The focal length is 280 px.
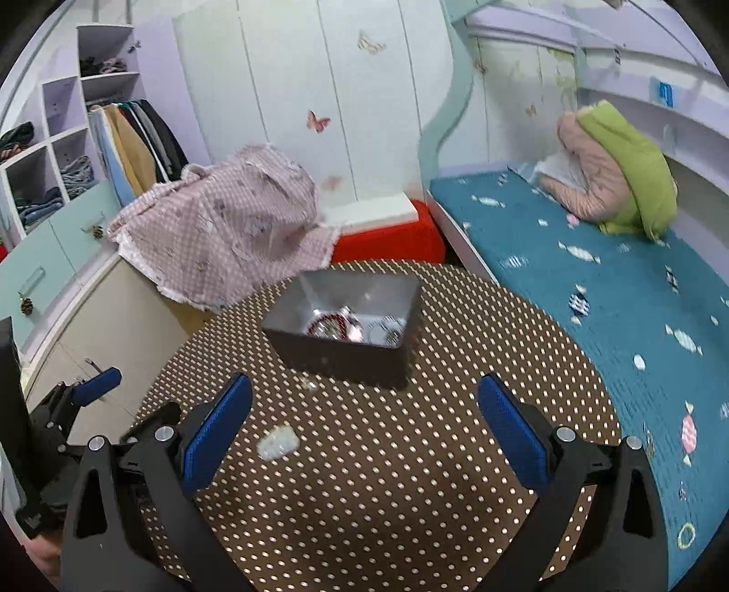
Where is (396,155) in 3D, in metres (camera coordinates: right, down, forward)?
(0.169, -0.747, 1.352)

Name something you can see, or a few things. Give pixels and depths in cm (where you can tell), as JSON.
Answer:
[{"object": "red bead bracelet", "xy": [326, 321]}, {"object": "blue bed", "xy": [615, 296]}, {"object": "box", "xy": [346, 351], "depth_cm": 23.6}]

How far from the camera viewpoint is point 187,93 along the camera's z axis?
3.063 ft

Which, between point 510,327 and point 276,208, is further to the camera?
point 276,208

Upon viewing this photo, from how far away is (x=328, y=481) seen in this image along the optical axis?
7.75 inches

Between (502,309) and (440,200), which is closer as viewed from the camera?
(502,309)

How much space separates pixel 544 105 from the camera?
1.104 meters

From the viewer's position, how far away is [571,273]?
69.9cm

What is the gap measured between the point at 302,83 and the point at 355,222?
2.554 ft

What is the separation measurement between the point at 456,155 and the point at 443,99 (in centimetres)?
32.4

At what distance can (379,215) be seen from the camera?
51.06 inches

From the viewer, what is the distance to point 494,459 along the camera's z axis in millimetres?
182

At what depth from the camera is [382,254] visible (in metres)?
1.317

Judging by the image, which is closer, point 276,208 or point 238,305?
point 238,305

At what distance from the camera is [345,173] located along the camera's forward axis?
1400mm

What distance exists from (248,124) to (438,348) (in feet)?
4.756

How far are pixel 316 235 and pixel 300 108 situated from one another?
676 millimetres

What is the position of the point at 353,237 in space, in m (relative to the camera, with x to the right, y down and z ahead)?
(-0.049, -0.269, 1.261)
